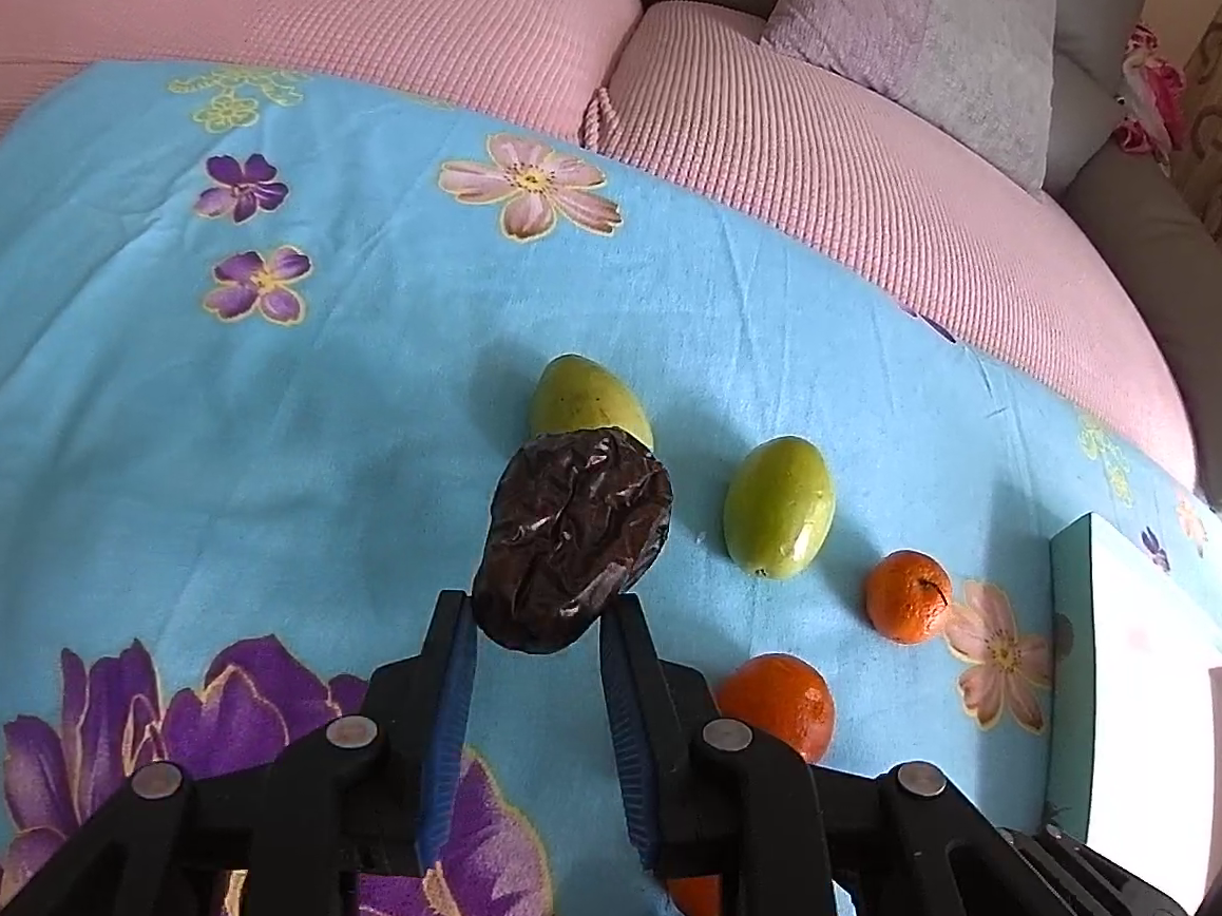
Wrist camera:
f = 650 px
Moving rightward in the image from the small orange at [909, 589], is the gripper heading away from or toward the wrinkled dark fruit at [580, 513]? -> Away from
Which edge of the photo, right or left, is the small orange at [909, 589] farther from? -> Left
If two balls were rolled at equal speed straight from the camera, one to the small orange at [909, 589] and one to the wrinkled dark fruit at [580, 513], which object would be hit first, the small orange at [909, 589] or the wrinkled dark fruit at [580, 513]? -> The wrinkled dark fruit
